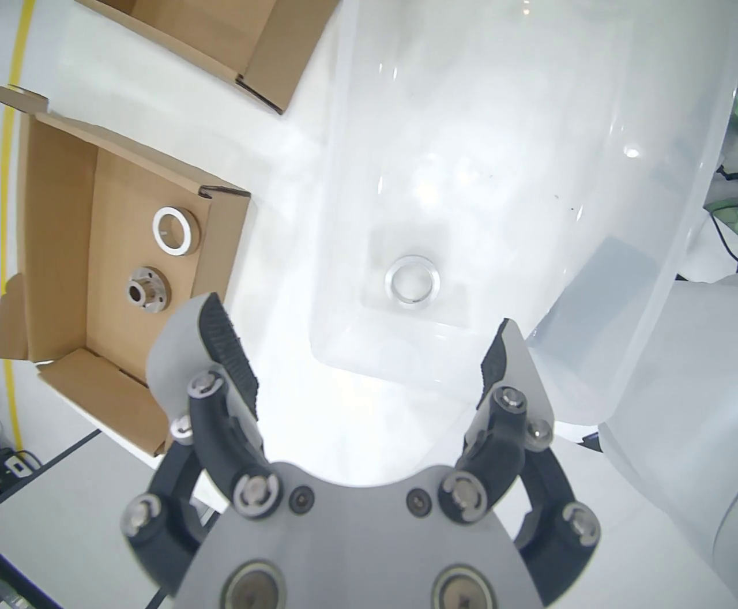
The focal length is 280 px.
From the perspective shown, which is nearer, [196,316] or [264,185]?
[196,316]

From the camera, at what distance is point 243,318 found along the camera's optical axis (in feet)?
1.022

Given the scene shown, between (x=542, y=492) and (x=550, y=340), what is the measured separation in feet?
0.716

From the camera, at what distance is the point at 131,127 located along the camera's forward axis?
0.896ft

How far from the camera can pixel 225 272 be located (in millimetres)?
282

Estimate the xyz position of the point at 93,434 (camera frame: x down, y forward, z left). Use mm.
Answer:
(312, 632, 658)

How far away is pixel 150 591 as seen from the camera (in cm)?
45.4

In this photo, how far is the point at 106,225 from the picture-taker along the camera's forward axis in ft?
1.029

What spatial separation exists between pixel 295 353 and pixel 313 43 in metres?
0.285

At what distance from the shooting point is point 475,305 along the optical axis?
25.2 cm

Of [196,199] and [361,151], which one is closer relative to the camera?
[361,151]

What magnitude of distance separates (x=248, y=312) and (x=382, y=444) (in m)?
0.217

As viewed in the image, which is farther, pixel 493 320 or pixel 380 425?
pixel 380 425

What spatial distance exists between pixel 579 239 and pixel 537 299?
0.058m

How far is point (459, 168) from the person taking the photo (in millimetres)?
224

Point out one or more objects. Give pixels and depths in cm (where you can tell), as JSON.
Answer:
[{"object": "clear bin", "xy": [663, 202]}, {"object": "flanged hub", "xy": [148, 289], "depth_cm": 30.6}, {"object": "cardboard box", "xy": [58, 202]}, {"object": "flat ring", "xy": [176, 229]}]

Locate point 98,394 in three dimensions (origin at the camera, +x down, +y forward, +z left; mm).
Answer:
(113, 338, 341)

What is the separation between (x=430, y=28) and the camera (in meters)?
0.198
